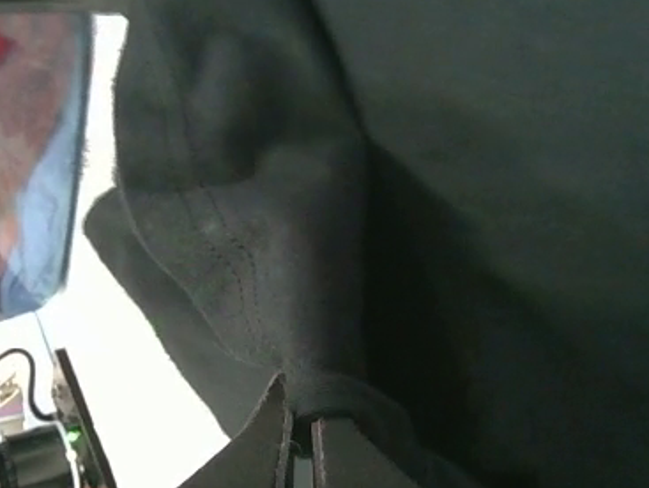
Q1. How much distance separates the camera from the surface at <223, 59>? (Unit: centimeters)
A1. 19.4 cm

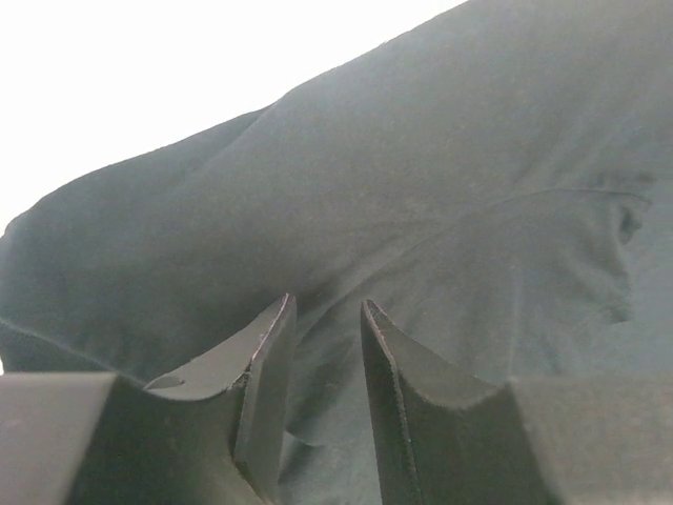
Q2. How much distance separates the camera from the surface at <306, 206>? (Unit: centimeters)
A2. 15.7 cm

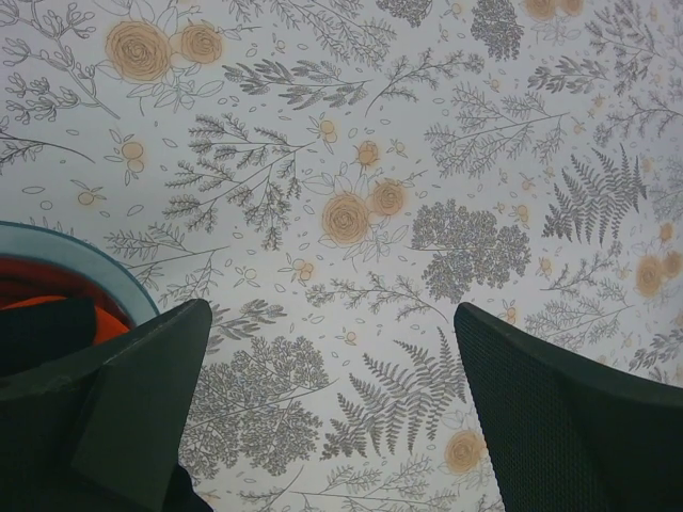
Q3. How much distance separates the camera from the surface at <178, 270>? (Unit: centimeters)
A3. 28.6 cm

